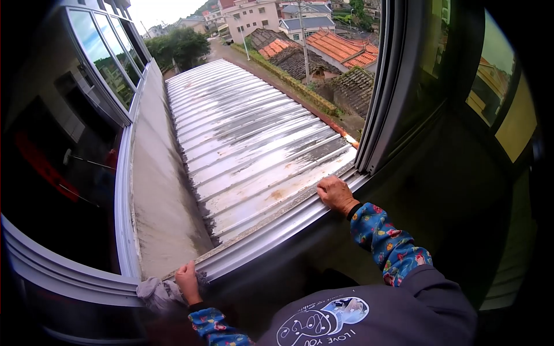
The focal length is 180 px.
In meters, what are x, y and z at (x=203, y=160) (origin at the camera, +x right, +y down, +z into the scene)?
(-0.833, -0.217, 2.098)

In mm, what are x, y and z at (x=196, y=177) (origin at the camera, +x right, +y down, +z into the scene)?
(-850, 1, 1951)

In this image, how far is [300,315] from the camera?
0.23 meters

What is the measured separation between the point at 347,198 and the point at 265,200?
4.599 ft

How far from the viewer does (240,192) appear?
6.213ft

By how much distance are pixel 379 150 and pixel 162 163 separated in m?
1.48

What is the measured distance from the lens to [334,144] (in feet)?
7.12

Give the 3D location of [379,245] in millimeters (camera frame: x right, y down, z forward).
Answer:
(239, 148, 315)

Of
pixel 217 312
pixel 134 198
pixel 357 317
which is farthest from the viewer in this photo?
pixel 134 198

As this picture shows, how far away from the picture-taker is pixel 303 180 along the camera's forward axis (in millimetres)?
1931

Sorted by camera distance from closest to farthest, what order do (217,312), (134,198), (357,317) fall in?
(357,317) < (217,312) < (134,198)

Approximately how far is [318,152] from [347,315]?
6.812 ft

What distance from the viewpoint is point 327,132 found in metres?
2.25

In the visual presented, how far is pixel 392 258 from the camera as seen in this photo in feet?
0.88

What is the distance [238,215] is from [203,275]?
4.174ft

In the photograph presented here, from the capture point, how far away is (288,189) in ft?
6.10

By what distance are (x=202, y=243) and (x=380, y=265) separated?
4.059 ft

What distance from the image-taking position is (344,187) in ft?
1.49

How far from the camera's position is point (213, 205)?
1.77m

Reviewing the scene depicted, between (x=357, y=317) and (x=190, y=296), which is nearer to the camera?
(x=357, y=317)

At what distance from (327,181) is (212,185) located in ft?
5.36
